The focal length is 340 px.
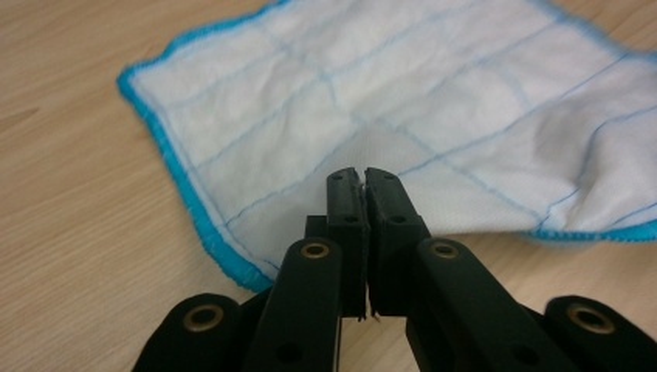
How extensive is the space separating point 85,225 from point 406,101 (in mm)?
175

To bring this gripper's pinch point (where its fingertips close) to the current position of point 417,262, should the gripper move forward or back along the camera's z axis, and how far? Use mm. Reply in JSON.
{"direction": "back", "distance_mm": 41}

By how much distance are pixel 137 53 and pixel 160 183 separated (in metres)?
0.10

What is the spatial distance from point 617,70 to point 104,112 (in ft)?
1.01

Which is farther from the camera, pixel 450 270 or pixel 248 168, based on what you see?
pixel 248 168

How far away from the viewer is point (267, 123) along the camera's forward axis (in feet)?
0.60

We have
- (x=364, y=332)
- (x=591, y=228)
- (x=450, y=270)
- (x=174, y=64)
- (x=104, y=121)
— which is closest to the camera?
(x=450, y=270)

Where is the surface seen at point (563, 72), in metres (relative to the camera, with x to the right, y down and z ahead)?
(0.147, -0.071, 0.207)

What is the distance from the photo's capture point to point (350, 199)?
0.09 m

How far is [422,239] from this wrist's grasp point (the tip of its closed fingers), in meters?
0.04

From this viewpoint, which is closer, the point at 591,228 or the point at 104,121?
the point at 591,228

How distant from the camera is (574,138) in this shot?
179 millimetres

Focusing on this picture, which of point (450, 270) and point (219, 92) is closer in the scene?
point (450, 270)

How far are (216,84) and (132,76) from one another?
2.01 inches

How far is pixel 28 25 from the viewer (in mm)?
219

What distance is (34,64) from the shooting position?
202mm

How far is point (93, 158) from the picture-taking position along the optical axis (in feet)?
0.56

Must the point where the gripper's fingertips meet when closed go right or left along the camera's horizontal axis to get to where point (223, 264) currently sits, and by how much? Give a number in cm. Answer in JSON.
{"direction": "left", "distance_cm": 5.5}

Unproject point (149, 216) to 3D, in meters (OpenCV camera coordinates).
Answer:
(-0.083, 0.014, 0.156)

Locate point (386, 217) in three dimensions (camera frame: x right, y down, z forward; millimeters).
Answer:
(14, 8, 80)

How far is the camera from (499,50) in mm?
216

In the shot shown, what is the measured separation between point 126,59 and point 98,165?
0.08 m

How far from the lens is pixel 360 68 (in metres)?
0.20

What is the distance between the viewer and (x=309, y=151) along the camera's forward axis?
0.574ft

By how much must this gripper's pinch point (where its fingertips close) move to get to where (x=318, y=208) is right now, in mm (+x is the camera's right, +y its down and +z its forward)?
(-15, 4, 45)

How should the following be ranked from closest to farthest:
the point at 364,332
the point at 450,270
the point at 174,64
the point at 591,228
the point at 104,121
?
1. the point at 450,270
2. the point at 364,332
3. the point at 591,228
4. the point at 104,121
5. the point at 174,64

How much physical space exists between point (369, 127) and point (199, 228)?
3.96 inches
